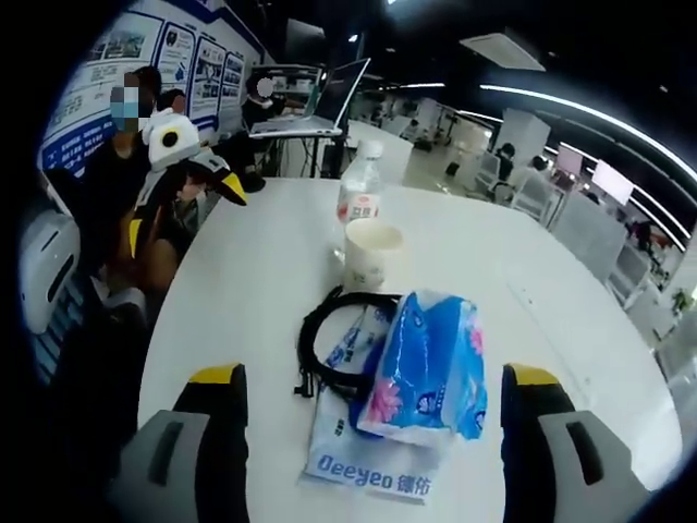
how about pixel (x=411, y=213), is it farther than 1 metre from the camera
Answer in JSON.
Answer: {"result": false}
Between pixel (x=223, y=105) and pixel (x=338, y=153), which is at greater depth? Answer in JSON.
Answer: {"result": "pixel (x=223, y=105)"}
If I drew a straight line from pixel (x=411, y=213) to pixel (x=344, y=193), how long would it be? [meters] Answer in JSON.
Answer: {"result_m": 0.311}
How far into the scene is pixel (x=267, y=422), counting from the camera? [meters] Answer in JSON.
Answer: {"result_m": 0.159}
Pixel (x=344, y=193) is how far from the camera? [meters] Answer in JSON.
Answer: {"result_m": 0.293}
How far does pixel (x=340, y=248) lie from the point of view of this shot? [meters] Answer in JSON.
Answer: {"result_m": 0.386}
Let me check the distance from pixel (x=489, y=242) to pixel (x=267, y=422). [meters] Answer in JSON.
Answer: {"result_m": 0.589}
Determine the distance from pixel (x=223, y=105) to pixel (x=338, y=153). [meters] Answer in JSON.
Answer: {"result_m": 2.875}
